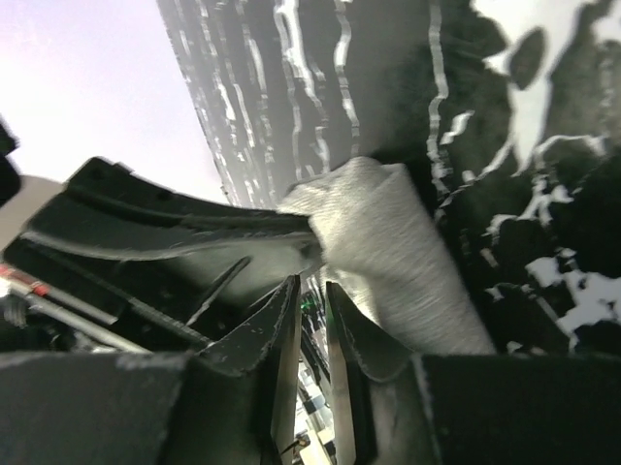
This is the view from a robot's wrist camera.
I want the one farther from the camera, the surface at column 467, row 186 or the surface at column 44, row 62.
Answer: the surface at column 44, row 62
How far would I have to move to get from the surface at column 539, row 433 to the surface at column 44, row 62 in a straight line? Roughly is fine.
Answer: 63 cm
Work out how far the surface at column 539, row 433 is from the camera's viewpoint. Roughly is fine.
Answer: 3 cm
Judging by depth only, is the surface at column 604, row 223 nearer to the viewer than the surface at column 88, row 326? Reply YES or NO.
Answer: YES
